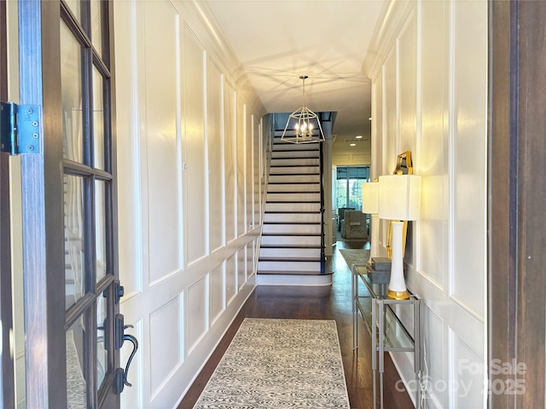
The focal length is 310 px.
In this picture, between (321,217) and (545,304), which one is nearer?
(545,304)

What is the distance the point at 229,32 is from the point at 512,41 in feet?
8.69

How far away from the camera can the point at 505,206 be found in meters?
0.73

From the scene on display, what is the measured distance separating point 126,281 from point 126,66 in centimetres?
106

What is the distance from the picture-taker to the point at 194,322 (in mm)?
2459

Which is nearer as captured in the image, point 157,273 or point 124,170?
point 124,170

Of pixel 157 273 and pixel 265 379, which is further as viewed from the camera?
pixel 265 379

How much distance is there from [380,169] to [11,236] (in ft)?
10.6

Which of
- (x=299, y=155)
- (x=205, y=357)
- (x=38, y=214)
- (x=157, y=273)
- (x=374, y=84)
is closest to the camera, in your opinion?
(x=38, y=214)

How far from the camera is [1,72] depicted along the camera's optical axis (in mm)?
569

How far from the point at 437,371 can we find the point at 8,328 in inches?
79.6

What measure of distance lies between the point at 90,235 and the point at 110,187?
241 mm

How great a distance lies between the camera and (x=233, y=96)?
12.1 feet

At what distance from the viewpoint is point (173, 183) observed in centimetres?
208

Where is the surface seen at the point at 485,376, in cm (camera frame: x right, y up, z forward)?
(58, -47, 85)

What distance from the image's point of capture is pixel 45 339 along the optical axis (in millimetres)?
598

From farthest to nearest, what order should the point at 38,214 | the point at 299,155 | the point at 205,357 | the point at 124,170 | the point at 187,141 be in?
the point at 299,155, the point at 205,357, the point at 187,141, the point at 124,170, the point at 38,214

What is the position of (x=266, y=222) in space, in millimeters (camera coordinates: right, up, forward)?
(-125, -358, 6109)

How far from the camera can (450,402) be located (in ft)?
5.23

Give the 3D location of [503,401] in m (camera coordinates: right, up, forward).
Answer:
(0.55, -0.47, 0.75)

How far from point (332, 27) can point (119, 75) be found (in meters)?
2.03

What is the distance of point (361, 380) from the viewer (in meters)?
2.43

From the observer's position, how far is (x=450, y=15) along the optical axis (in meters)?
1.53
